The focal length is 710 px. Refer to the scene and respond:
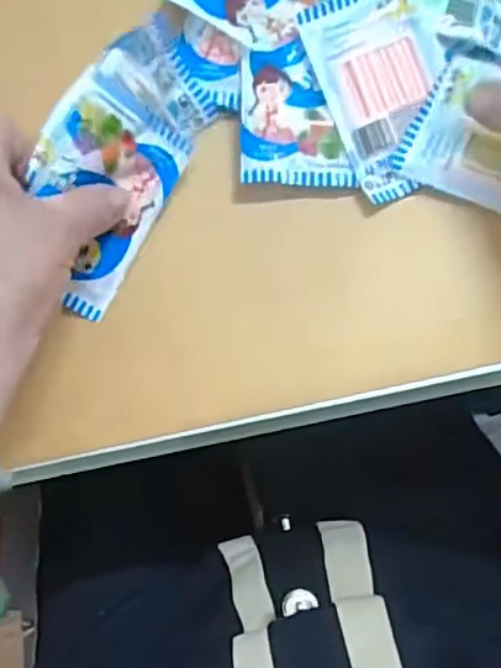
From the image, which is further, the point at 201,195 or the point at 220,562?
the point at 220,562

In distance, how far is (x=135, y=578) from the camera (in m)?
0.49

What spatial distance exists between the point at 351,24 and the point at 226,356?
178 millimetres

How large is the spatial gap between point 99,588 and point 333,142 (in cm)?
34.2

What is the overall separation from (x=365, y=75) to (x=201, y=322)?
15.0cm

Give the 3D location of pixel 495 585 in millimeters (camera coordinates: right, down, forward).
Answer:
(137, 141, 390)

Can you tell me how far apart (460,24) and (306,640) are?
1.042 feet

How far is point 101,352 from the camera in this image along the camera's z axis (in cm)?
37.2

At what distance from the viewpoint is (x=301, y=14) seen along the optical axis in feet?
1.26

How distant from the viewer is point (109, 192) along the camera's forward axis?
0.35 m

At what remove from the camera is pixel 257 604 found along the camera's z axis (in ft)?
1.25

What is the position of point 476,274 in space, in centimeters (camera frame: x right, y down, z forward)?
(11.4, -2.9, 36.9)

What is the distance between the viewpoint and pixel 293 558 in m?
0.41

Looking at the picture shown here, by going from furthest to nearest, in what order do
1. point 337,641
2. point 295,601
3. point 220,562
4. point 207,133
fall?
point 220,562 > point 207,133 > point 295,601 > point 337,641

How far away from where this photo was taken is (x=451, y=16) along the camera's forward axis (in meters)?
0.39

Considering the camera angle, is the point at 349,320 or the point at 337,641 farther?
the point at 349,320

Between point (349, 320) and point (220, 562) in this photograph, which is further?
point (220, 562)

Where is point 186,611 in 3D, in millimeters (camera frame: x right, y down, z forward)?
(-40, 175, 433)

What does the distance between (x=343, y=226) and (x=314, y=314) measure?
0.05m

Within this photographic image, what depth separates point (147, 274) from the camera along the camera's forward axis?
1.243 ft

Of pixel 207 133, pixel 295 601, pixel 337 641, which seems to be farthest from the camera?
pixel 207 133

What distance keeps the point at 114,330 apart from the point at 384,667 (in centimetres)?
21.0

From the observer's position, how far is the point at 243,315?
14.90 inches
